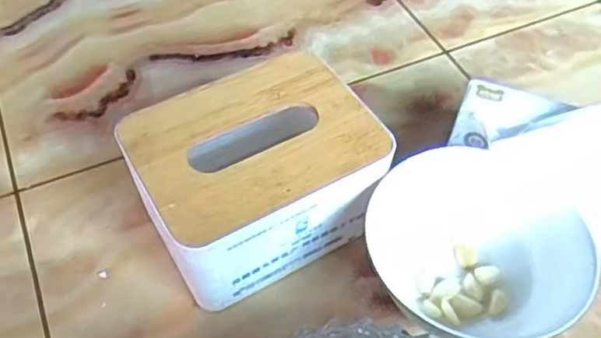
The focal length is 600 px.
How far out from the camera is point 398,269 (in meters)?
0.420

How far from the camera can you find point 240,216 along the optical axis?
355mm

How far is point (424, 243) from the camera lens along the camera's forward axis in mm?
429

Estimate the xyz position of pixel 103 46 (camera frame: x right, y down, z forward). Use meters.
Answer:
(-0.192, -0.120, 0.583)

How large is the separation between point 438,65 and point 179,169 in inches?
12.02

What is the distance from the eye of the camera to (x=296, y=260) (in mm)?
422

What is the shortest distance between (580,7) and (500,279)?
1.231 feet

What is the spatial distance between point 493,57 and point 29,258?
449 millimetres

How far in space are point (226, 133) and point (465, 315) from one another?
198 millimetres

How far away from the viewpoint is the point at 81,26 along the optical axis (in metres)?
0.602

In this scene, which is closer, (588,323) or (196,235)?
(196,235)

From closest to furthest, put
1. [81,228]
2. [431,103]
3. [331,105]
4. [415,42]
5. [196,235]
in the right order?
1. [196,235]
2. [331,105]
3. [81,228]
4. [431,103]
5. [415,42]

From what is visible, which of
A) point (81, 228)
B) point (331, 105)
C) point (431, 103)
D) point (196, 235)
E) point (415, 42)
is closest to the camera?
point (196, 235)

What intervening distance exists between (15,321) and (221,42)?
1.039 feet

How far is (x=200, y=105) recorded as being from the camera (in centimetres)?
40.9

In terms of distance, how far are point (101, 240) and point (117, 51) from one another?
0.214 metres

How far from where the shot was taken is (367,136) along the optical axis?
1.287 feet

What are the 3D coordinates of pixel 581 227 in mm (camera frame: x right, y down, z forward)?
(180, 38, 383)

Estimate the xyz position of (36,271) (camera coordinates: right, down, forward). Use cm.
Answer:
(-19.0, 7.4, 43.2)

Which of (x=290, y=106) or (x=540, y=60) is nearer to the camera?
(x=290, y=106)

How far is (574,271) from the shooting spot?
36.9 centimetres

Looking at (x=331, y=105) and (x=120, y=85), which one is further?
(x=120, y=85)

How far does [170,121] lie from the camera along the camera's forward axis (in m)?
0.401
